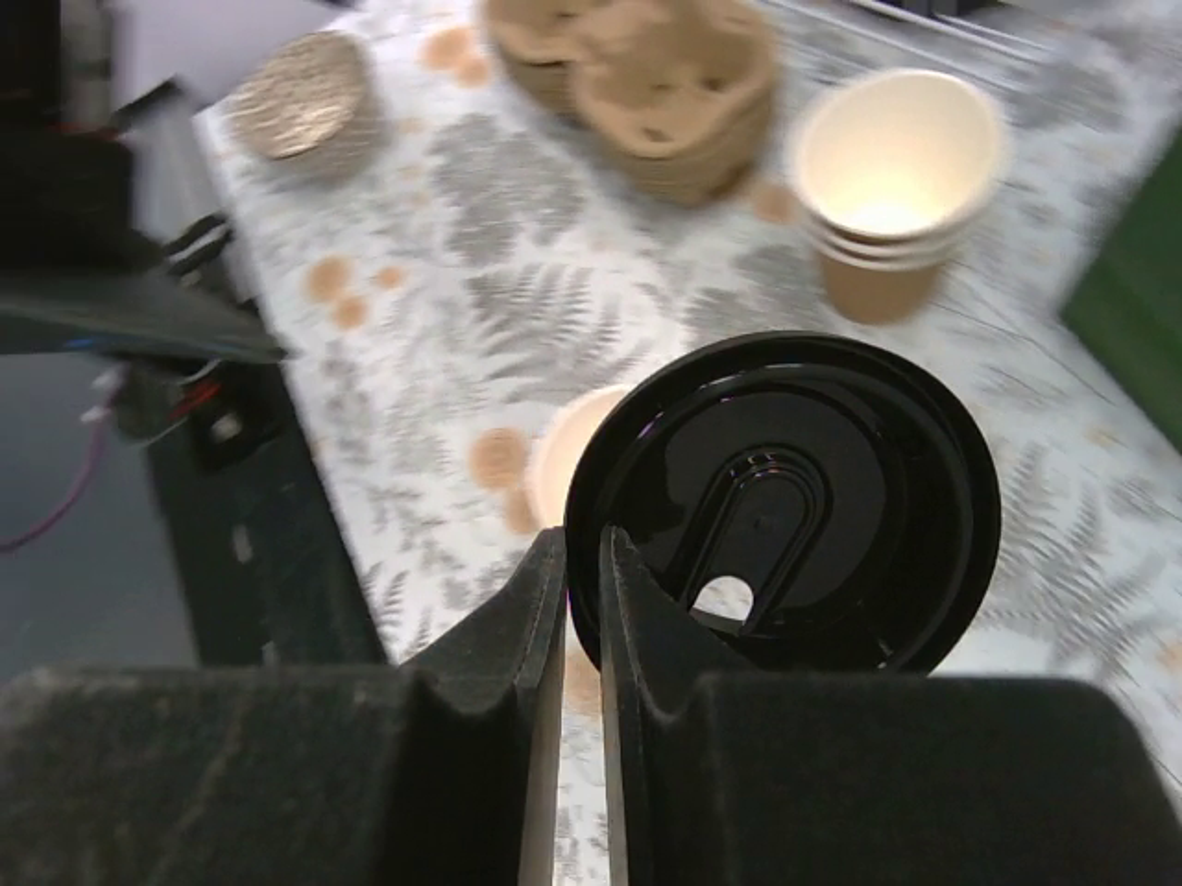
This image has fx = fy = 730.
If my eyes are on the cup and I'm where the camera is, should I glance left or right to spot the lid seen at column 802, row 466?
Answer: right
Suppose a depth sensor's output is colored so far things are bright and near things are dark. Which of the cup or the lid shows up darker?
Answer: the lid
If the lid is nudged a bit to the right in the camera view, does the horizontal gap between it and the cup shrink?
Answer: no
